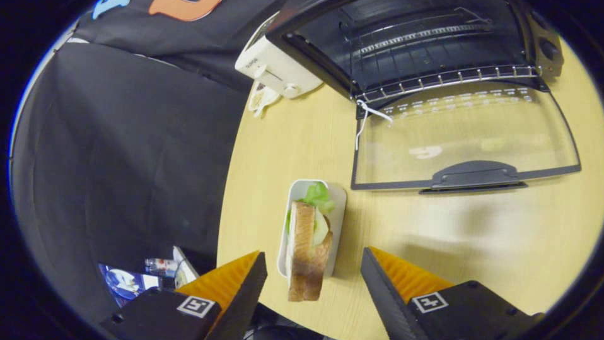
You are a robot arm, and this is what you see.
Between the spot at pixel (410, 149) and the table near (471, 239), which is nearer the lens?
table near (471, 239)
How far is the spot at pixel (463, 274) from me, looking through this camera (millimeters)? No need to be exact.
129
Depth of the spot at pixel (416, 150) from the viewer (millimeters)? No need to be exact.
212
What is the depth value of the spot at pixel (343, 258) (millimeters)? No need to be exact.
238
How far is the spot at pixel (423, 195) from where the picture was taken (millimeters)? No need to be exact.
195
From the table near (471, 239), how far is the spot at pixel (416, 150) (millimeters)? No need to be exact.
136
